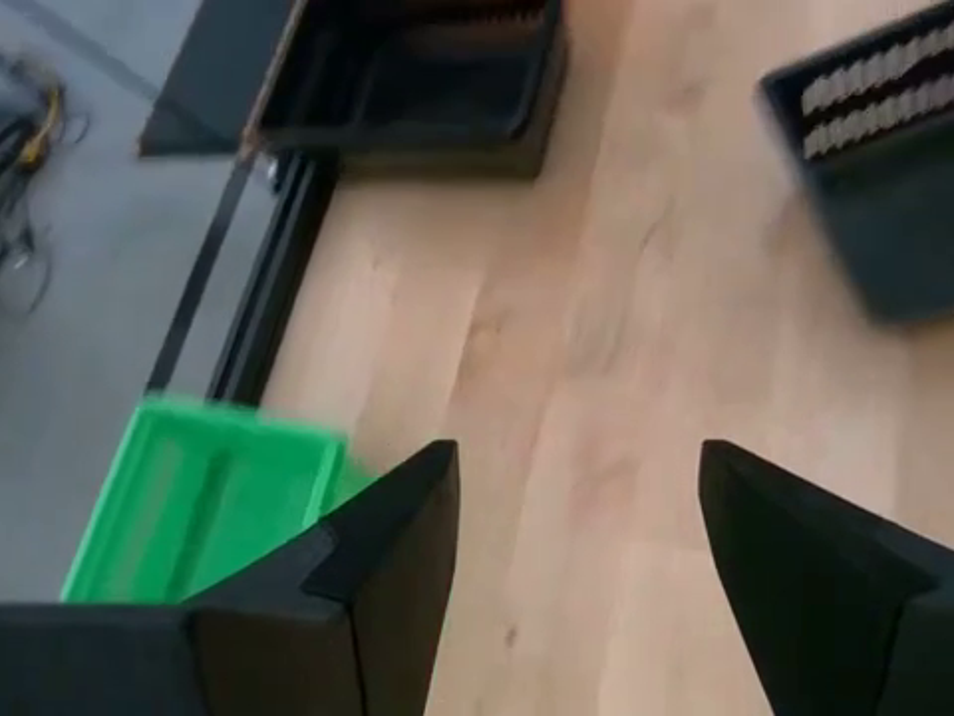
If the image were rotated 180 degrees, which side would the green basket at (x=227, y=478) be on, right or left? Right.
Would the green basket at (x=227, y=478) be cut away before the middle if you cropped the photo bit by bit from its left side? Yes.
